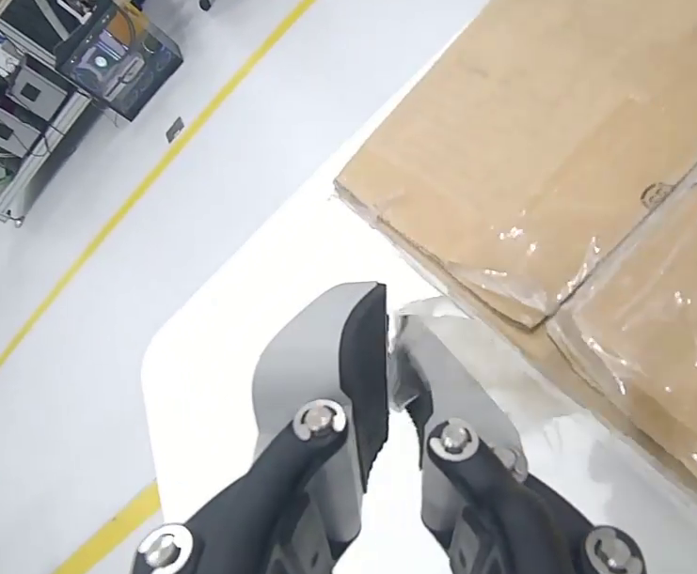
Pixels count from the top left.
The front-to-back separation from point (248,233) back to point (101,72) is 0.89 m.
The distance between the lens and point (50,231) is 2.75 m.
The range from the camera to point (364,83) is 1.58 m.
